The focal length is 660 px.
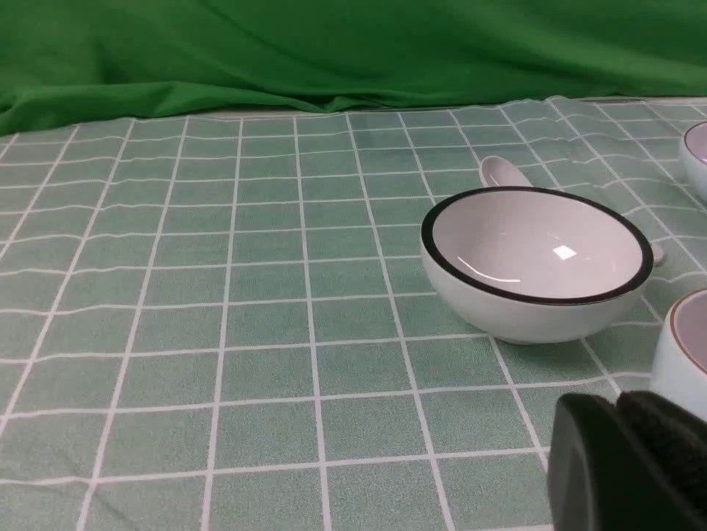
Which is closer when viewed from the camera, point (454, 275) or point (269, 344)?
point (454, 275)

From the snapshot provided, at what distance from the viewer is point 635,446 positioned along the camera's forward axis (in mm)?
98

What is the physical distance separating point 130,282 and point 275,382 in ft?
0.41

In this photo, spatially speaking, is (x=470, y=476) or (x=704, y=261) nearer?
(x=470, y=476)

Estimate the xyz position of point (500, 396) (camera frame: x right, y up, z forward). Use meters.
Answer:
(0.071, -0.063, 0.320)

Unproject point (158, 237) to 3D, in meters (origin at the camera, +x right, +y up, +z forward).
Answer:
(-0.128, 0.019, 0.436)

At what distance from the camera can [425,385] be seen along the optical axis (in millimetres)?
325

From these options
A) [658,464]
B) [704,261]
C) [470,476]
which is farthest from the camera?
[704,261]

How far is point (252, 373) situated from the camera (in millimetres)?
331

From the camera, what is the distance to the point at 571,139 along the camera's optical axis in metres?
0.56

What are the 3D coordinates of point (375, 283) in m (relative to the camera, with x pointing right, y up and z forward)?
(0.013, -0.011, 0.397)

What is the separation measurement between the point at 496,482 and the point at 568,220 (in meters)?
0.16

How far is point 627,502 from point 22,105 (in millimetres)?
590

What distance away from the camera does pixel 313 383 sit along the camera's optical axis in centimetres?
32.5

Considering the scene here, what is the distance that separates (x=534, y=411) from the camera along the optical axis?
312mm

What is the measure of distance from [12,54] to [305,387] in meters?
0.45

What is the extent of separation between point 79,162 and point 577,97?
456mm

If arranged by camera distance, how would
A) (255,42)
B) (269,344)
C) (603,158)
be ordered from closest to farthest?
1. (269,344)
2. (603,158)
3. (255,42)

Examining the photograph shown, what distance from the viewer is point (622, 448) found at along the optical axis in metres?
0.10

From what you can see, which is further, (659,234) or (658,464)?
(659,234)

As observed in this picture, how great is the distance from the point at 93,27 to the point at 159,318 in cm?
34.1

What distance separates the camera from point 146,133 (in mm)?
573

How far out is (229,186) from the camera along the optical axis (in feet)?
1.63
